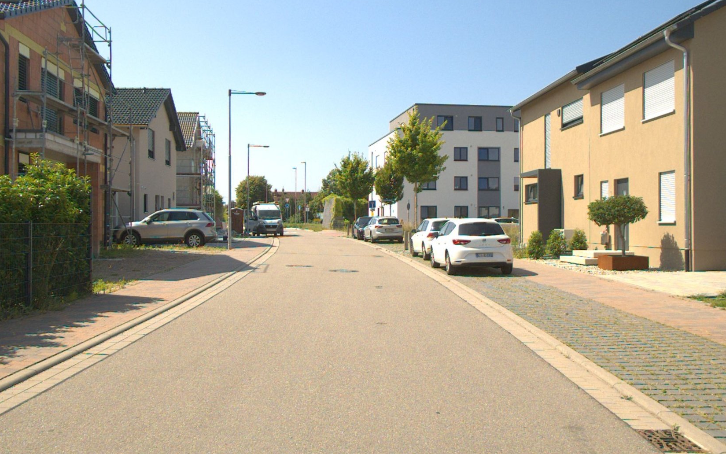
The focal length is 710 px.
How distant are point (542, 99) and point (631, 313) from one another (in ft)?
67.7

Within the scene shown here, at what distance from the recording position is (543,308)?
12223 millimetres

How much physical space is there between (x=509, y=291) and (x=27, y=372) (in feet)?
33.9

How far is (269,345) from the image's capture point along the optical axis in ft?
27.6

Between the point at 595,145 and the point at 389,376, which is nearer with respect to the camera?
the point at 389,376

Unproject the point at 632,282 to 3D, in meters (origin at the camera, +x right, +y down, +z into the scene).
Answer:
(6.02, 1.18, 16.05)

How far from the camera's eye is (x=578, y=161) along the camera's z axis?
26.5 metres

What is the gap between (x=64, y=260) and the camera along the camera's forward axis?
1164 centimetres

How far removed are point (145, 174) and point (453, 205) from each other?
42.8 m

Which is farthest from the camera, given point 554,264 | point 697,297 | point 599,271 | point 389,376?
point 554,264

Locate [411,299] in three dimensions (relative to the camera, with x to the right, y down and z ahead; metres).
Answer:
(0.92, 1.31, 13.52)

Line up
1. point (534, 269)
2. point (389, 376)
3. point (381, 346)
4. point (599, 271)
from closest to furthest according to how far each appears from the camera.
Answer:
point (389, 376) → point (381, 346) → point (599, 271) → point (534, 269)

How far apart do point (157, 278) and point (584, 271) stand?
10.9 metres

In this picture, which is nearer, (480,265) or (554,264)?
(480,265)

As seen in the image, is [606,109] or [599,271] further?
[606,109]

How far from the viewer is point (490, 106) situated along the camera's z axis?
239 ft

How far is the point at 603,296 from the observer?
1352 centimetres

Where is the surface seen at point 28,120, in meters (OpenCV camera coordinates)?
(-9.19, -2.79, 19.30)

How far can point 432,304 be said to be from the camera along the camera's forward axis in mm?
12776

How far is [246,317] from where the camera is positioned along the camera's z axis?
10.6 meters

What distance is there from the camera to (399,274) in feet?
63.7

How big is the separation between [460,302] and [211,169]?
46.0 metres

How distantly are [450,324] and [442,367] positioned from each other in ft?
9.98
